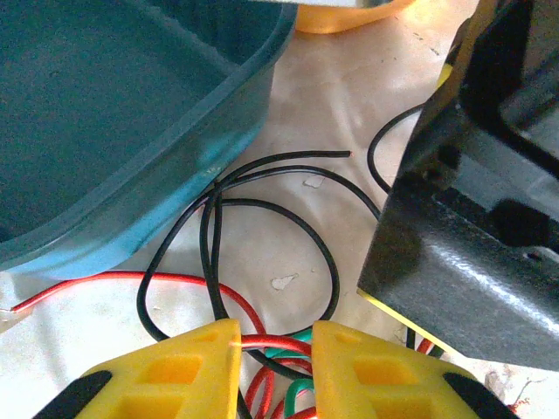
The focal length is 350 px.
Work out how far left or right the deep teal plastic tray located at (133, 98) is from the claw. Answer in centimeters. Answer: 8 cm to the left.
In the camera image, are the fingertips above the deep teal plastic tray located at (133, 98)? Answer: No.
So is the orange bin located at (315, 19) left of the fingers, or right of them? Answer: Right.
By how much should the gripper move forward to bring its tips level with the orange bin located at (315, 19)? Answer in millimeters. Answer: 148 mm.
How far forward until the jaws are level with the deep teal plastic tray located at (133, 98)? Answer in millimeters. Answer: 118 mm.
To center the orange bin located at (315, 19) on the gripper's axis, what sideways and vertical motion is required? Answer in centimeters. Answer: 2 cm to the right; 9 cm up.
